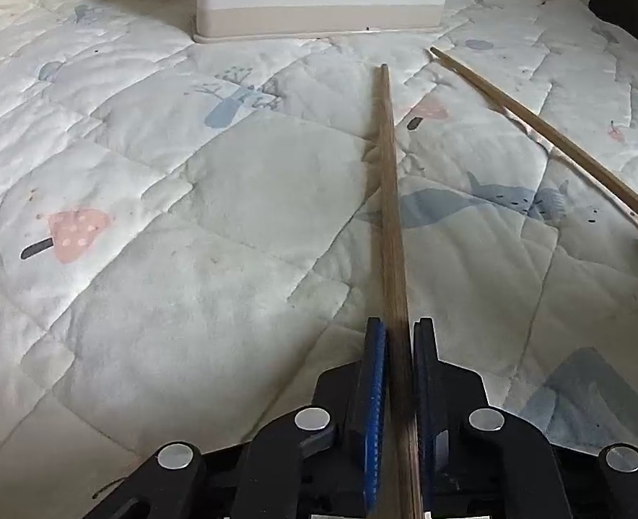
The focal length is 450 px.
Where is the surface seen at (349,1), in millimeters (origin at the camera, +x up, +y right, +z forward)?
(174, 15, 266)

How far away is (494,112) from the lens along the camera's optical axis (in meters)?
0.223

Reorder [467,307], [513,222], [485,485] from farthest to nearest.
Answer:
[513,222], [467,307], [485,485]

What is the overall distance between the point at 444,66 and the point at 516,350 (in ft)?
0.659

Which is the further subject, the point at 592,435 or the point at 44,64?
the point at 44,64

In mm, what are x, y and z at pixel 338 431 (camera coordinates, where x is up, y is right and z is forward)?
(-33, 3, 82)

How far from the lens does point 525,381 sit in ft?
0.402

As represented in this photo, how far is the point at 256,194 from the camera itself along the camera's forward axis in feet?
0.557

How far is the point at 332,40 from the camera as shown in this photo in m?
0.273

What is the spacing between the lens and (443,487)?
67mm

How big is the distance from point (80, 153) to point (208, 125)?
6.3 cm

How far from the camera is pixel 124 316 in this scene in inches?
5.18

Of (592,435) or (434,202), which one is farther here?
(434,202)

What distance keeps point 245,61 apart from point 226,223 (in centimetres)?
13.4

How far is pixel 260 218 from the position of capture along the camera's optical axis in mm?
162

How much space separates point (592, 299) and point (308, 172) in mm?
123

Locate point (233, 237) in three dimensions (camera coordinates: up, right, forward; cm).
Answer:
(0.8, -3.0, 15.6)

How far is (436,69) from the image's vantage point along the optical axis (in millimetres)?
254

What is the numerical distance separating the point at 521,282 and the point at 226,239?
0.106 metres

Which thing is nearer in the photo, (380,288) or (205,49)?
(380,288)

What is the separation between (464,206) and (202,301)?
107 millimetres

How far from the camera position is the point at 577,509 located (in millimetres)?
59

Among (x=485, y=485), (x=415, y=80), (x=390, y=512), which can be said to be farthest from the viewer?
(x=415, y=80)
